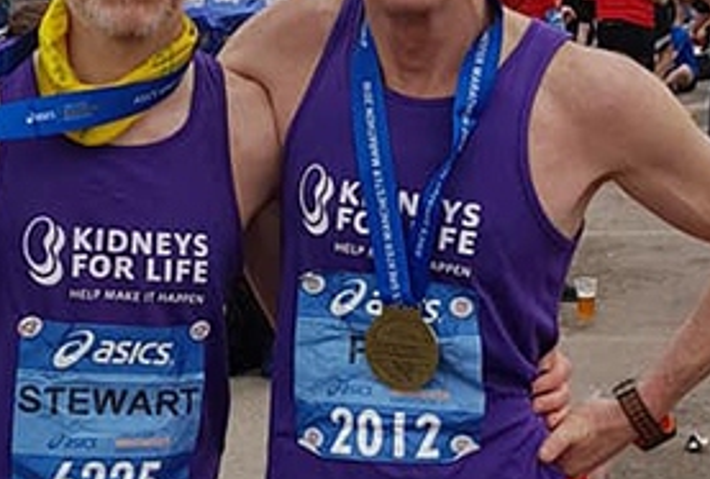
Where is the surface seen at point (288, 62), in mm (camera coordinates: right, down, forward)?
(-100, -262, 2137)

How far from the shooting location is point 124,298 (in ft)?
6.44

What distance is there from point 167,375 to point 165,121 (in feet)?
1.18

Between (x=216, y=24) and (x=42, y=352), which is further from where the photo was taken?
(x=216, y=24)

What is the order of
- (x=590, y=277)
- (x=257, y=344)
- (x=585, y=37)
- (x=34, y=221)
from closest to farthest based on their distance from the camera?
(x=34, y=221)
(x=257, y=344)
(x=590, y=277)
(x=585, y=37)

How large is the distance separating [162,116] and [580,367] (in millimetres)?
4510

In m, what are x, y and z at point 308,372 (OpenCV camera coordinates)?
(-0.07, 0.19, 2.02)

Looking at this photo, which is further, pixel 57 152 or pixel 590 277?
pixel 590 277

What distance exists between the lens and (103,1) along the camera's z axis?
6.50 ft

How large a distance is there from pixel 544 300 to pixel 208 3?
4.37m

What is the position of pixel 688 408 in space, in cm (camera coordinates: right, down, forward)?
(130, 67, 574)

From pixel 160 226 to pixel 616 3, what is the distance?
9.08 m

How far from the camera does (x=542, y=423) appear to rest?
213 cm

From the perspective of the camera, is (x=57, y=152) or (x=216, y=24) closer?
(x=57, y=152)

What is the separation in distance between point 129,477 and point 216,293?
0.29 m

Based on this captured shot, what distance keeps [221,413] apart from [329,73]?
1.74 feet

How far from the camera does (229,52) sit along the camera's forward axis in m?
2.21

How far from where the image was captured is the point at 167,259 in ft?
6.48

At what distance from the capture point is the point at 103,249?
6.39ft

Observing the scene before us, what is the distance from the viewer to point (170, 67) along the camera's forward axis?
2.02m

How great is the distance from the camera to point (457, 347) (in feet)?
6.59

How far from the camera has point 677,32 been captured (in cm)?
1438

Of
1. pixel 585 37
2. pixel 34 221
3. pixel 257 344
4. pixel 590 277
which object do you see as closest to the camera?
pixel 34 221
